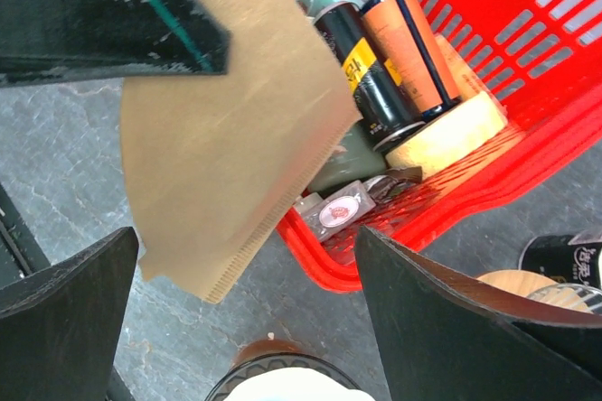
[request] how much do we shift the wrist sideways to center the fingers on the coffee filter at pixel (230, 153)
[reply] 0.005m left.
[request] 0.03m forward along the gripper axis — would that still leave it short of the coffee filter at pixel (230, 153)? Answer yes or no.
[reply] No.
